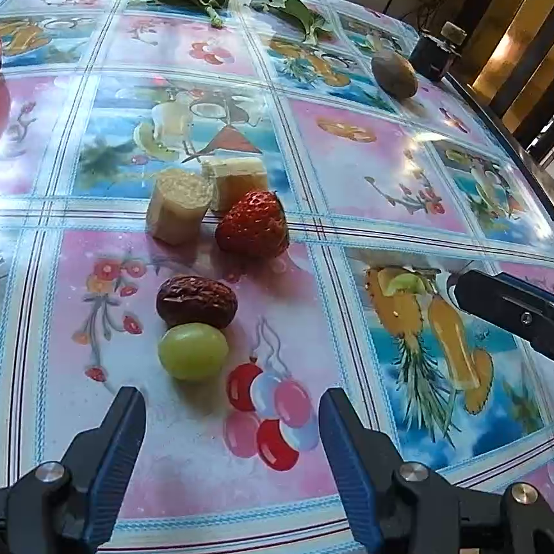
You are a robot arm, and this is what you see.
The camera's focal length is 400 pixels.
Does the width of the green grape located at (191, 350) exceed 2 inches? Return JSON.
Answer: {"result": false}
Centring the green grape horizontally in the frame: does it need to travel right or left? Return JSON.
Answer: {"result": "right"}
